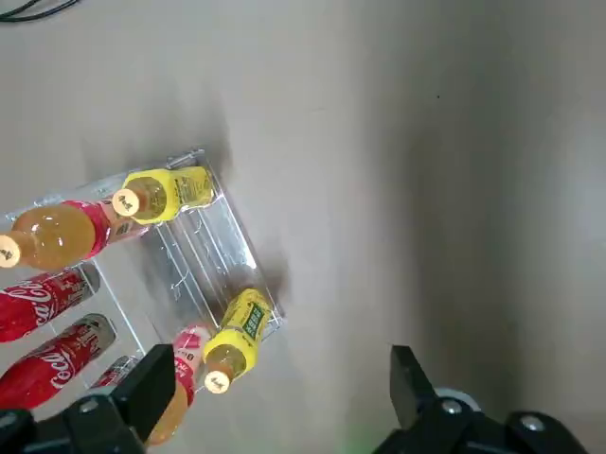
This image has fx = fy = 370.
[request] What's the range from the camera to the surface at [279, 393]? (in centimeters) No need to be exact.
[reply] Measured from the camera, the surface at [279, 393] is 66 cm away.
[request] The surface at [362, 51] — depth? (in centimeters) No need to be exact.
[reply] The surface at [362, 51] appears at a camera distance of 54 cm.
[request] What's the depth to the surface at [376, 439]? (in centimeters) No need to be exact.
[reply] Judging by eye, the surface at [376, 439] is 67 cm from the camera.
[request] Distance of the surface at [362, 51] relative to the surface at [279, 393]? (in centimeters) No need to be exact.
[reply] The vector from the surface at [279, 393] to the surface at [362, 51] has a length of 59 cm.
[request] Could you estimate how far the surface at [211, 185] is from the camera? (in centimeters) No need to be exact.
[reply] The range from the camera to the surface at [211, 185] is 57 cm.
